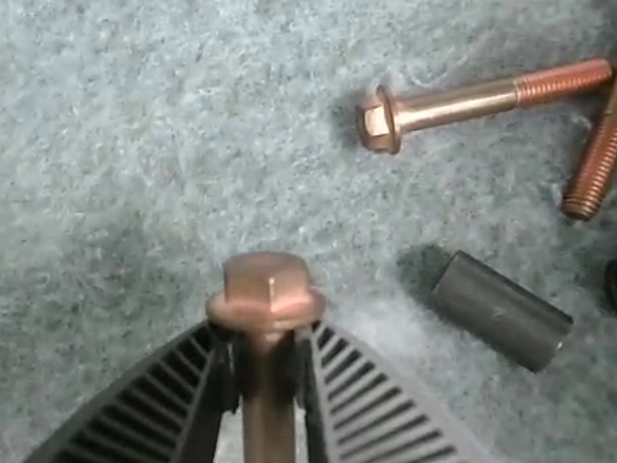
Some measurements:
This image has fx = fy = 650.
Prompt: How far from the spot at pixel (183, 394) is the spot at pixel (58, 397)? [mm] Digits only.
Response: 97

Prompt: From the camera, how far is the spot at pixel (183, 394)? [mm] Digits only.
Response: 108

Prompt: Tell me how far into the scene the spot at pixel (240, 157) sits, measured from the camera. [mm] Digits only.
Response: 202

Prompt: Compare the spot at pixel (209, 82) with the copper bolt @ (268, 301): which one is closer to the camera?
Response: copper bolt @ (268, 301)

